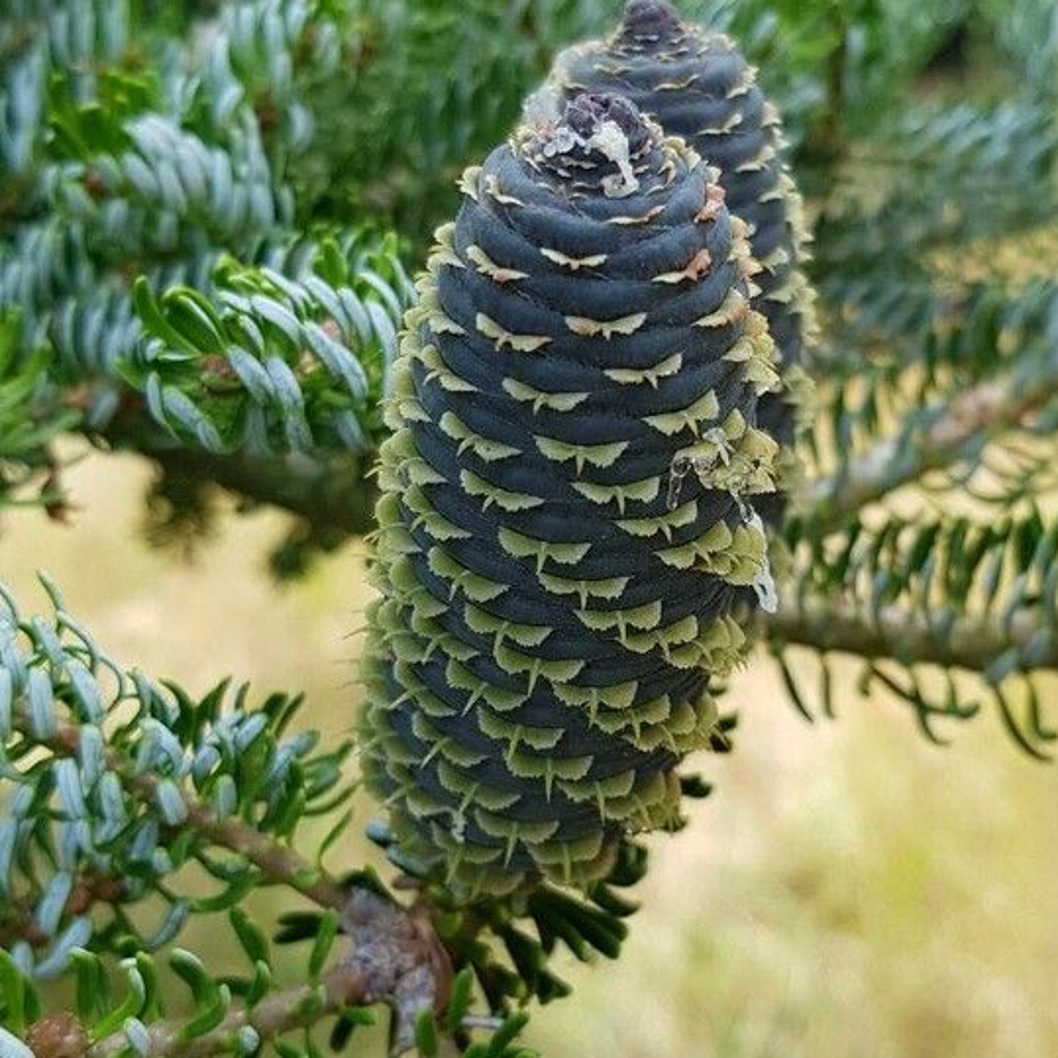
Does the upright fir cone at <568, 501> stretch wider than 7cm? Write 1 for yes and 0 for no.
0
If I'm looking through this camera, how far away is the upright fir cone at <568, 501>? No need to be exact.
18cm
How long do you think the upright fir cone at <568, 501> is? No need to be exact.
6cm
